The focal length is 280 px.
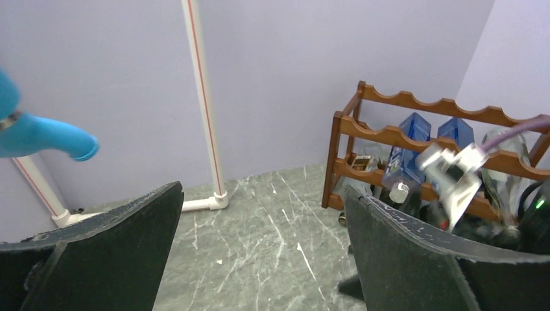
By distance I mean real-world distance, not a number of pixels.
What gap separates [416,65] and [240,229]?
2.220 feet

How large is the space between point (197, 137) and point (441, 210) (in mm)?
601

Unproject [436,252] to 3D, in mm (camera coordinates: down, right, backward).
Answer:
(23, 39, -66)

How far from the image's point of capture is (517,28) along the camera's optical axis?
0.717 m

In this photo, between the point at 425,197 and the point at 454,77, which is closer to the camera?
the point at 425,197

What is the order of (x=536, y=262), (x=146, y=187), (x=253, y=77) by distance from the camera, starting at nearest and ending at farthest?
(x=536, y=262), (x=253, y=77), (x=146, y=187)

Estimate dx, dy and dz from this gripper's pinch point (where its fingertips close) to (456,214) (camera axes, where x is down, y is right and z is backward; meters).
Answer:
(0.036, 0.177, -0.111)

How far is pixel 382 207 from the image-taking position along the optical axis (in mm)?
108

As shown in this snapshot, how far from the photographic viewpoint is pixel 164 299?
1.765ft

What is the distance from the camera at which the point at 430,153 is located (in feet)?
0.945

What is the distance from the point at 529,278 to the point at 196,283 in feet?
1.980

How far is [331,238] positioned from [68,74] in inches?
26.54

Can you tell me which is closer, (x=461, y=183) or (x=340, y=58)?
(x=461, y=183)

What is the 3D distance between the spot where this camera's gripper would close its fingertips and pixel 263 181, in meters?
0.675

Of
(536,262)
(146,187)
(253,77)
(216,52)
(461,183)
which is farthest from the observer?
(146,187)

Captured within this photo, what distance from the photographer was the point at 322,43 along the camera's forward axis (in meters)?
0.695

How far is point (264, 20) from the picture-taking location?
2.062 feet

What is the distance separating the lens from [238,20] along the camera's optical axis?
2.012 ft

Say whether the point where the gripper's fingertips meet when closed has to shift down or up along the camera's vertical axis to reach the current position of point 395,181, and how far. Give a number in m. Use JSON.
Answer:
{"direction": "down", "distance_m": 0.031}

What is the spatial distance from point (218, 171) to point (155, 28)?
0.334 meters

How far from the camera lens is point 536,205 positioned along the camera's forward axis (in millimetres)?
236

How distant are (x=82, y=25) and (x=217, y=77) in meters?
0.280

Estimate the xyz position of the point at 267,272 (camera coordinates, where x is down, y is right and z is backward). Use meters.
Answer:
(0.240, -0.014, -0.583)

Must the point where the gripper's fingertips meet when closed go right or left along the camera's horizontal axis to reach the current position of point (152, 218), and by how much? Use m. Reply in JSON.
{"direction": "left", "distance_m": 0.043}

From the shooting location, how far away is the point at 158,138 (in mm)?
713

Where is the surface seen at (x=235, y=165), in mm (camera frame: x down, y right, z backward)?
(24, -113, -823)

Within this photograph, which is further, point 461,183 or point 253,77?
point 253,77
